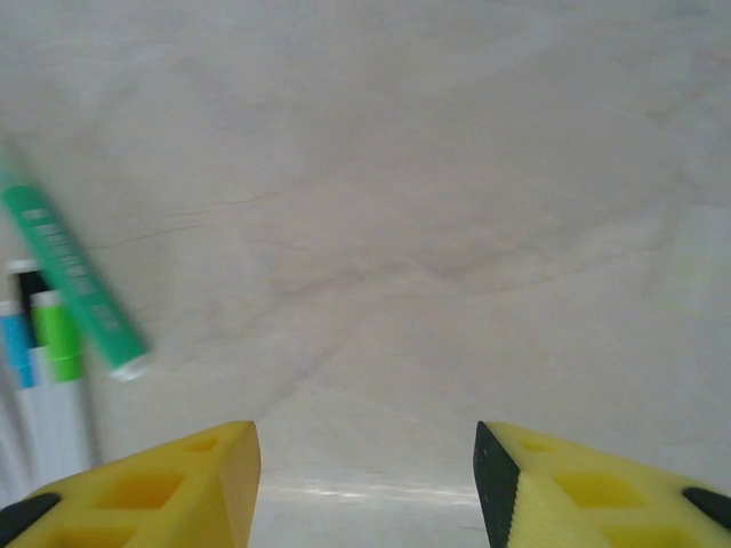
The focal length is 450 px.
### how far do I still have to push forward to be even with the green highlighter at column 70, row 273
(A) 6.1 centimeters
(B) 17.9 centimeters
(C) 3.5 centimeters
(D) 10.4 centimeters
D

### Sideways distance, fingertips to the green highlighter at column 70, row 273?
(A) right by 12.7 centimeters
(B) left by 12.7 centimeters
B

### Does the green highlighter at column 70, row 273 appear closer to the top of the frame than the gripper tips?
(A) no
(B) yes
B

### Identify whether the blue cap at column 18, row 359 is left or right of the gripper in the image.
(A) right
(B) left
B

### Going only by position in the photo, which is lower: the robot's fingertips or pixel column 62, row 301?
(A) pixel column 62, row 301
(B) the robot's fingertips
B

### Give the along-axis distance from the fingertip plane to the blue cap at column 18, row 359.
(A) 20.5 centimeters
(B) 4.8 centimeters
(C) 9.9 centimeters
C

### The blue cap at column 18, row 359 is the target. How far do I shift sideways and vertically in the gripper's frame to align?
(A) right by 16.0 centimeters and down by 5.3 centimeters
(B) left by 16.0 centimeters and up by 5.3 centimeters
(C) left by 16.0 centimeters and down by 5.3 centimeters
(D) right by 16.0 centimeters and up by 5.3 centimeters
C

